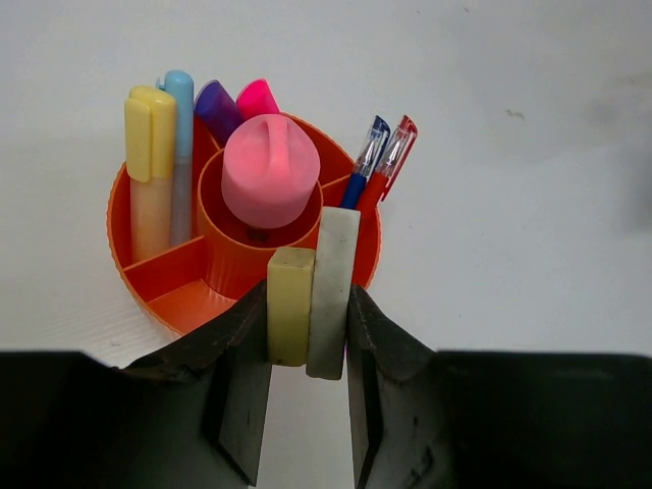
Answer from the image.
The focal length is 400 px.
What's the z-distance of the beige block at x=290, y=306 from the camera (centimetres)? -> 12.5 centimetres, roughly.
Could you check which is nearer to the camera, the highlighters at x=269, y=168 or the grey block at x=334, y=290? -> That's the grey block.
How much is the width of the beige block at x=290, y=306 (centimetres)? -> Somewhere near 1.3 centimetres.
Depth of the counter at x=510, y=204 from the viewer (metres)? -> Approximately 0.413 metres.
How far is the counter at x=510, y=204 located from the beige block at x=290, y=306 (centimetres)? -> Best guess: 35.8 centimetres.
